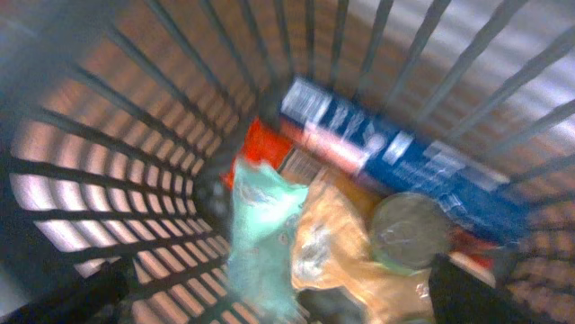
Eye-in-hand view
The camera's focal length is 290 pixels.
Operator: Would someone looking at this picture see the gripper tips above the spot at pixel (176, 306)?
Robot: yes
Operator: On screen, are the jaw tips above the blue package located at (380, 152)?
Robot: no
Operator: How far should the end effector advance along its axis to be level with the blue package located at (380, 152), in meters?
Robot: 0.204 meters
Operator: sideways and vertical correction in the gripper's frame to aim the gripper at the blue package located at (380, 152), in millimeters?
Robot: right by 97 millimeters, then down by 45 millimeters
